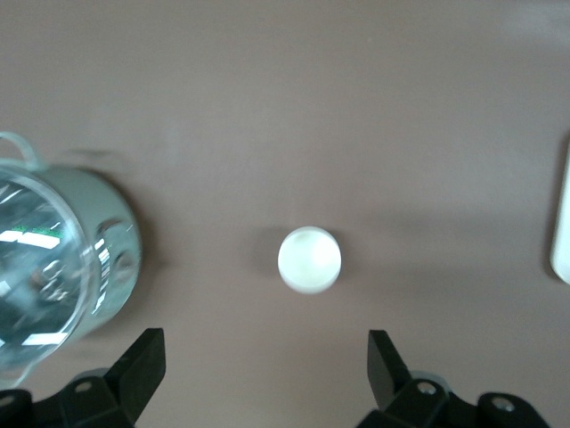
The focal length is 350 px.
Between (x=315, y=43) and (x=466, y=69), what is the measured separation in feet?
0.693

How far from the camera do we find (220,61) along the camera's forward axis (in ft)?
1.605

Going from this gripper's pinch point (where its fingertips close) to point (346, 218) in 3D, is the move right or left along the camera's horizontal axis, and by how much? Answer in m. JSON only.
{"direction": "right", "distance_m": 0.094}

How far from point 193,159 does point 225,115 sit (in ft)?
0.258

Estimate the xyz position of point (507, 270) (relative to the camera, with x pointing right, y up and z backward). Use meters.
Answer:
(0.316, -0.076, -0.493)

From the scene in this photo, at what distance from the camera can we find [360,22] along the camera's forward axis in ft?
1.558

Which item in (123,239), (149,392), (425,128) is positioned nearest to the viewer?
(149,392)

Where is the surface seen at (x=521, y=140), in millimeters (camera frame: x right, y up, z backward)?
(325, 108, -476)

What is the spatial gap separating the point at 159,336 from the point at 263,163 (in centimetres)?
37.8

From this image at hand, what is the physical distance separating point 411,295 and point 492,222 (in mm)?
156

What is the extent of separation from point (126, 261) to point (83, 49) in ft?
1.048

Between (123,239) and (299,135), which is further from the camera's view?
(299,135)

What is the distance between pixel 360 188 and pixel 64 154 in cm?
44.2

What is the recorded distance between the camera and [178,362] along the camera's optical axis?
0.534m

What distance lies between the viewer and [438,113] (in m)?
0.479

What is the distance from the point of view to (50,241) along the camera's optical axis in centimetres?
45.8

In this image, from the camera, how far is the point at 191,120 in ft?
1.637

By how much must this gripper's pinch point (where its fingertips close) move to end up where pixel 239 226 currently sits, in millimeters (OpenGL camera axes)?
(-61, 49, -345)

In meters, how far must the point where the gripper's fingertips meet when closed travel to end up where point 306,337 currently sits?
0.375

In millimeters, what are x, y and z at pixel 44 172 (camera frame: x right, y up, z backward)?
(-288, 54, -406)

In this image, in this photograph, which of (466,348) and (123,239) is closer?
(123,239)

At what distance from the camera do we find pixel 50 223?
18.07 inches

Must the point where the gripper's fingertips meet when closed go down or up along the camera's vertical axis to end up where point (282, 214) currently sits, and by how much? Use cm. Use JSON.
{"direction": "up", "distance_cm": 6.7}

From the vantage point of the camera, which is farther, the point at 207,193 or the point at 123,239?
the point at 207,193

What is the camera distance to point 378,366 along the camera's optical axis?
5.25 inches

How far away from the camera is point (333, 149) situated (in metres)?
0.492

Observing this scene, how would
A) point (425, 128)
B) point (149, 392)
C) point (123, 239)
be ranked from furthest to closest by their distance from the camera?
point (425, 128) → point (123, 239) → point (149, 392)
